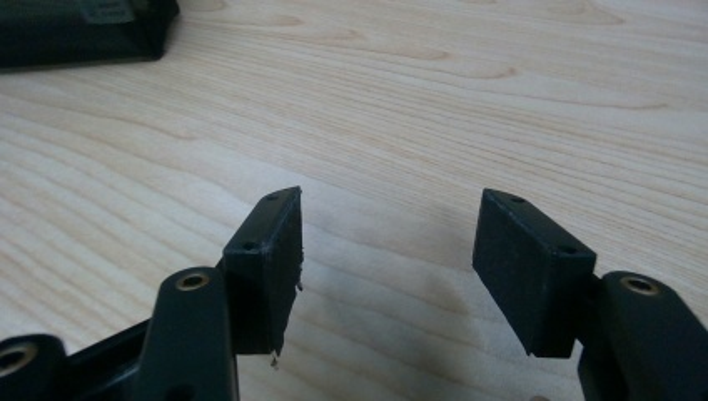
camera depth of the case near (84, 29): 167 mm
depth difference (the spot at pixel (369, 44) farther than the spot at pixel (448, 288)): 70 mm
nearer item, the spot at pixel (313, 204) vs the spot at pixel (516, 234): The spot at pixel (516, 234)
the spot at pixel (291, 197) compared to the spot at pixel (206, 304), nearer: The spot at pixel (206, 304)
